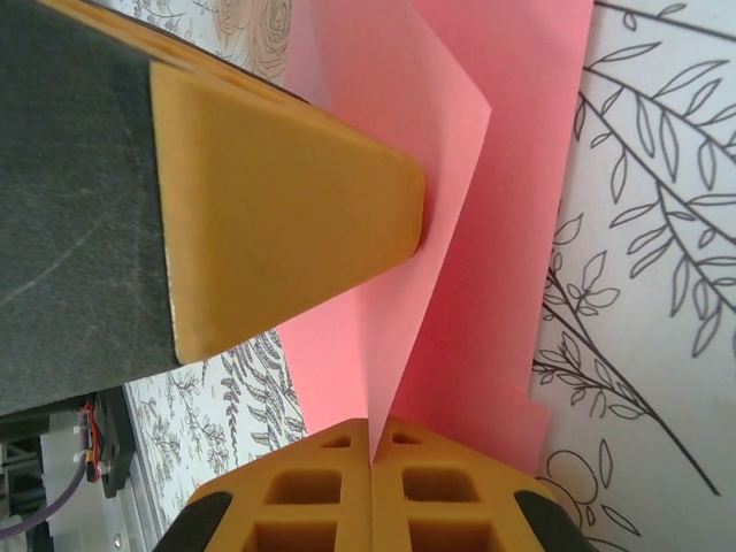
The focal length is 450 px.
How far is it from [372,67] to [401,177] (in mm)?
42

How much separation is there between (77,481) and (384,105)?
1.429ft

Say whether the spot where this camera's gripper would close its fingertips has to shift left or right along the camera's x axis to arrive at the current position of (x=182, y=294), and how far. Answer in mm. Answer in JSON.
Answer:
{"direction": "left", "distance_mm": 23}

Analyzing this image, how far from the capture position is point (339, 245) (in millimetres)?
63

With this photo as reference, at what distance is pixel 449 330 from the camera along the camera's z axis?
0.09 metres

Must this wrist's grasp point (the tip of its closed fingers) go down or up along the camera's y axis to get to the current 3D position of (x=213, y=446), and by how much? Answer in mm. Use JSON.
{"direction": "down", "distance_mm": 39}

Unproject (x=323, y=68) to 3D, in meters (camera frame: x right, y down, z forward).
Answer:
(-0.011, -0.051, 0.112)

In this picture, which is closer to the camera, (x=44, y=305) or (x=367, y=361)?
(x=44, y=305)

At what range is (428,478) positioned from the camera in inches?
2.86

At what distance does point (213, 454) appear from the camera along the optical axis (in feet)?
0.63

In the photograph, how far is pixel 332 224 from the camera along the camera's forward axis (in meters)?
0.06

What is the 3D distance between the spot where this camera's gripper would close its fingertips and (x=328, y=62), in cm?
8.8

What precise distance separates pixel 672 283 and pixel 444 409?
47mm

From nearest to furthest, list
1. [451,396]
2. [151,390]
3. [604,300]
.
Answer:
[604,300], [451,396], [151,390]

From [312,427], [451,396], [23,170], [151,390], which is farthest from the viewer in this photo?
[151,390]

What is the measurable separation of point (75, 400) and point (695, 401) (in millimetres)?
389

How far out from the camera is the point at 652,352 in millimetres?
65

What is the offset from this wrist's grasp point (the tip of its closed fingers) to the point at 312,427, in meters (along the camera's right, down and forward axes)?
(-0.017, 0.010, 0.037)

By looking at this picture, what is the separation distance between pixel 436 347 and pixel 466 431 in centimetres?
1.7

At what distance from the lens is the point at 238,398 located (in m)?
0.17

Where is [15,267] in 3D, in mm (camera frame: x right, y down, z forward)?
(-43, -1, 55)

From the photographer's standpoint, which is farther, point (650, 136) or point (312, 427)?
point (312, 427)

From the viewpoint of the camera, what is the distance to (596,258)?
0.07m

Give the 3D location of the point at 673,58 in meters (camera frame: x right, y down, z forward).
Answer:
(0.042, -0.030, 0.063)

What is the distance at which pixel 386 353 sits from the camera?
3.73 inches

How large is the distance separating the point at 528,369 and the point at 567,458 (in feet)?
0.05

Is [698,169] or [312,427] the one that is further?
[312,427]
